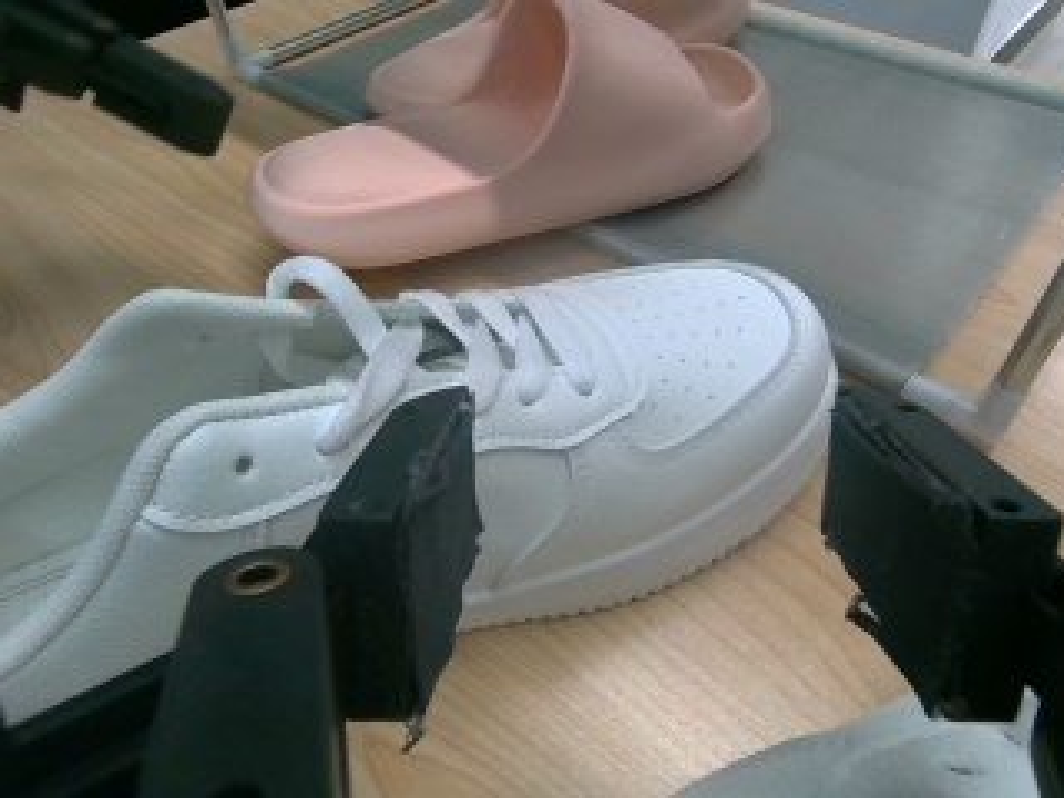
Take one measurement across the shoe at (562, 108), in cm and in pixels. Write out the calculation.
Physical size ≈ 23.6 cm
Endpoints: (250, 187), (746, 63)
Size in pixels = √((746 − 250)² + (187 − 63)²) = 511 px
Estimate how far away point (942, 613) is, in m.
0.077
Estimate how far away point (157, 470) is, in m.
0.128
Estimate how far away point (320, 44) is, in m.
0.490
